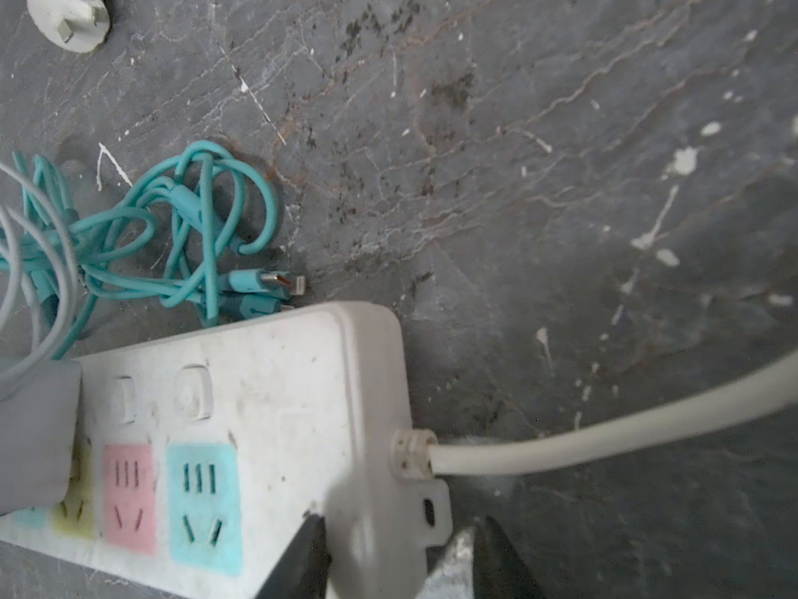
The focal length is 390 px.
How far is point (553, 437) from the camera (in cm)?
9.9
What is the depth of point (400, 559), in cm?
9.7
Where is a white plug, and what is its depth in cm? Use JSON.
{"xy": [69, 13], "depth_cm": 20.1}
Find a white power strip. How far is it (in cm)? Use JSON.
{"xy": [241, 421], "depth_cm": 11.1}
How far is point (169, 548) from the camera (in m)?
0.125
